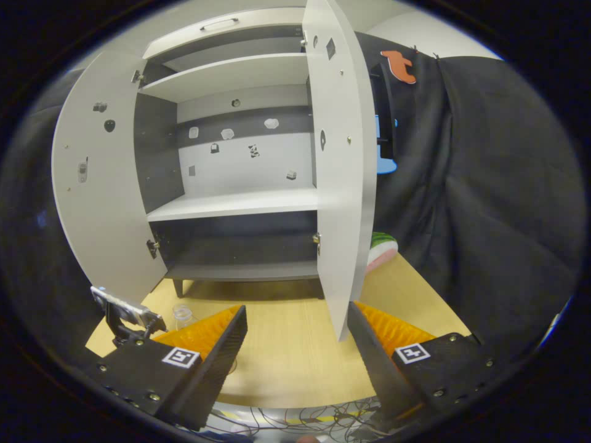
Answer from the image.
<question>What's farther from the viewpoint: the spot at [127, 191] or the spot at [259, 131]?</question>
<answer>The spot at [259, 131], it's more distant.</answer>
<question>What's farther from the viewpoint: the spot at [270, 268] or the spot at [239, 206]?</question>
<answer>The spot at [270, 268], it's more distant.</answer>
<question>What's farther from the viewpoint: the spot at [446, 149] or the spot at [423, 346]?</question>
<answer>The spot at [446, 149], it's more distant.</answer>
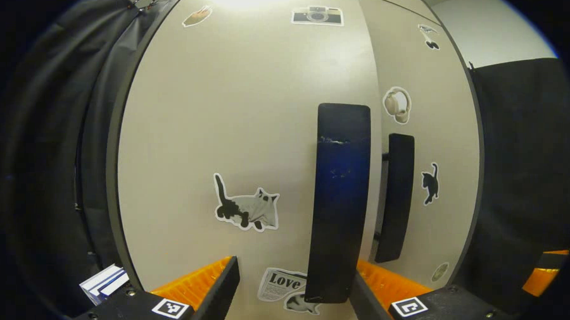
<question>What's farther from the viewpoint: the spot at [287, 288] or the spot at [331, 255]?</question>
<answer>The spot at [287, 288], it's more distant.</answer>
<question>What's farther from the viewpoint: the spot at [340, 277] or the spot at [293, 298]?</question>
<answer>The spot at [293, 298], it's more distant.</answer>
<question>What's farther from the viewpoint: the spot at [302, 161] or the spot at [215, 289]?</question>
<answer>The spot at [302, 161], it's more distant.</answer>
